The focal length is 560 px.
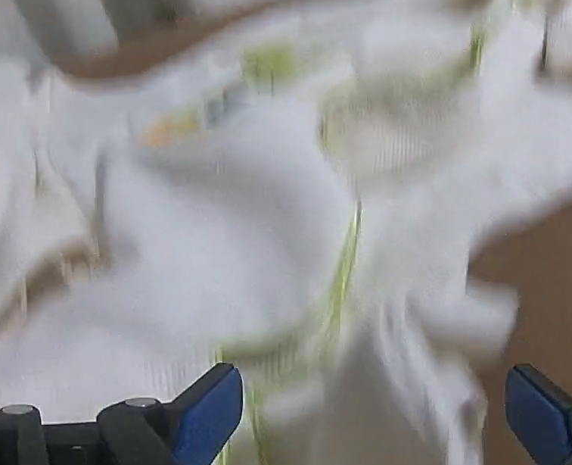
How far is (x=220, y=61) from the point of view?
390 mm

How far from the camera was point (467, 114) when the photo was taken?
294 mm

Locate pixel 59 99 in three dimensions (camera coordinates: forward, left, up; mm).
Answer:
(429, 187, 108)

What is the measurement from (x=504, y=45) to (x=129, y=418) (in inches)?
13.09

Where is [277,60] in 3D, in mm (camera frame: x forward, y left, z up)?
(365, 8, 113)

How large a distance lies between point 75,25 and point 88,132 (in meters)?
0.42

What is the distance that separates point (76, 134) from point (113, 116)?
1.15 inches

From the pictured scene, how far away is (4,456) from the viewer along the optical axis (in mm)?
83

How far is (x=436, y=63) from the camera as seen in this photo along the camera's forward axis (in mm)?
334

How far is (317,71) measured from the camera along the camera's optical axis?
1.137ft

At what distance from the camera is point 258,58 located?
0.37 meters

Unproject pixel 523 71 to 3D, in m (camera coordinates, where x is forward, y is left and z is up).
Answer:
(0.317, -0.143, 0.101)

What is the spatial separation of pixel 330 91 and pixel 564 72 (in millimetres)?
145

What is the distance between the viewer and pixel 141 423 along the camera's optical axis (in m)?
0.09

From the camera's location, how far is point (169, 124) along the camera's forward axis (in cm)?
34.7

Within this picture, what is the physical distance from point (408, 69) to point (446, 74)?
0.02 metres

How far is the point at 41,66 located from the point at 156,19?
0.631ft

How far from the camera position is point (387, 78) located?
33.3 centimetres
